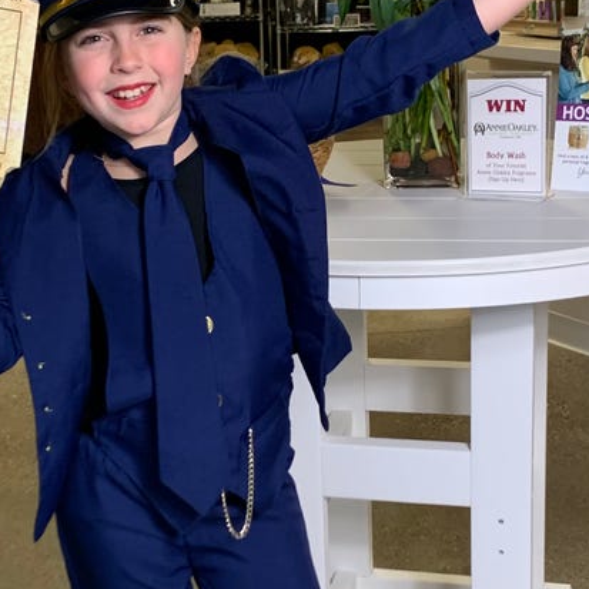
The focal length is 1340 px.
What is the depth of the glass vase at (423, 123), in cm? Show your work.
Edge pixels: (445, 70), (445, 188)
Real size ≈ 20.2 cm
Size in the image = 188 - 70 = 118 px
Depth = focal length · real size / size in the image = 1340 · 20.2 / 118 = 229.4 cm
